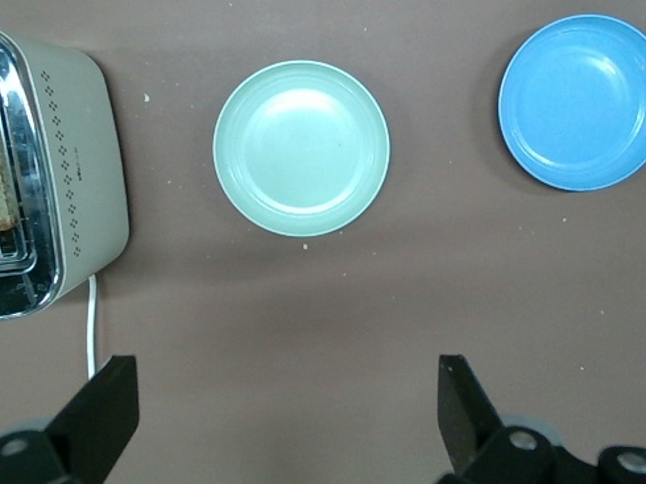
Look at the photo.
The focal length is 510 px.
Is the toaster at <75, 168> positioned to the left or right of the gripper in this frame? left
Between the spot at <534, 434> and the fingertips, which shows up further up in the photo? the fingertips
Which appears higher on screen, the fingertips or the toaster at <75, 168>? the toaster at <75, 168>
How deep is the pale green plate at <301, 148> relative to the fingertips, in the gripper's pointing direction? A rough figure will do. roughly 43 centimetres
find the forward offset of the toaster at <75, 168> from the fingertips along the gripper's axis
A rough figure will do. roughly 31 centimetres
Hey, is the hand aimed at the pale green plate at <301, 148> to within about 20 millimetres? nope
